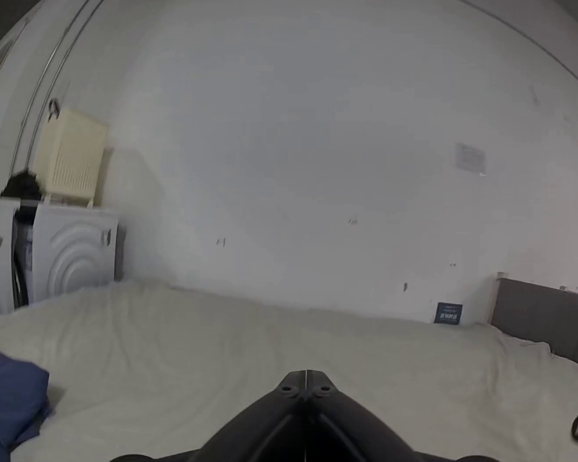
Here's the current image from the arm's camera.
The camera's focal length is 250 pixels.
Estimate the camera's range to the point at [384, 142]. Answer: Maybe 124 centimeters.
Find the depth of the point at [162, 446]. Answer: It's 24 centimeters away.
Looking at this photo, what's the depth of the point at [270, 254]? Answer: Estimated at 124 centimeters.
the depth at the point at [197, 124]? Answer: It's 131 centimeters away.
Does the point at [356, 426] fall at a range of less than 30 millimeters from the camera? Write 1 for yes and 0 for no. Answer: 0
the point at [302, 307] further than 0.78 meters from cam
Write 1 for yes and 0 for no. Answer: 1
